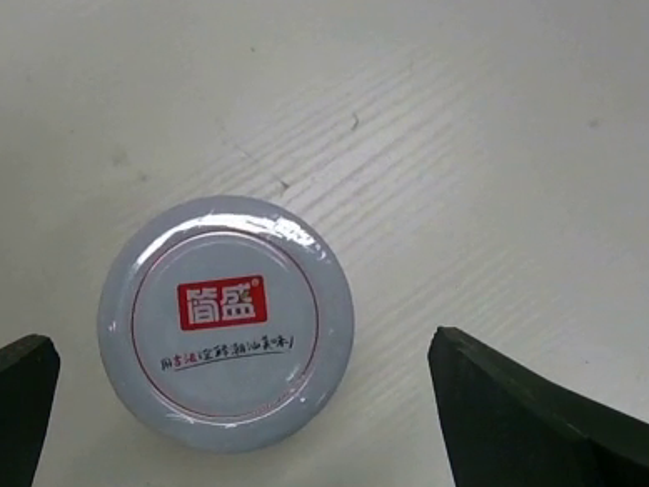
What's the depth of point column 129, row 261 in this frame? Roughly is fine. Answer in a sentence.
Point column 129, row 261 sits about 15 centimeters away.

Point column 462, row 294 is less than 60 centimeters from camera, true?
Yep.

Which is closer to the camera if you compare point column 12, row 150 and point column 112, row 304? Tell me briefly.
point column 112, row 304

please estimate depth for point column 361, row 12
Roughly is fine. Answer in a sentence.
I'd say 27 centimeters.

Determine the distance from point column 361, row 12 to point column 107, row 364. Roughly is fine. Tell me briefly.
Just about 18 centimeters.

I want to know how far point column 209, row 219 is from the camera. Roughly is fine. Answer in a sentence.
The camera is 15 centimeters from point column 209, row 219.

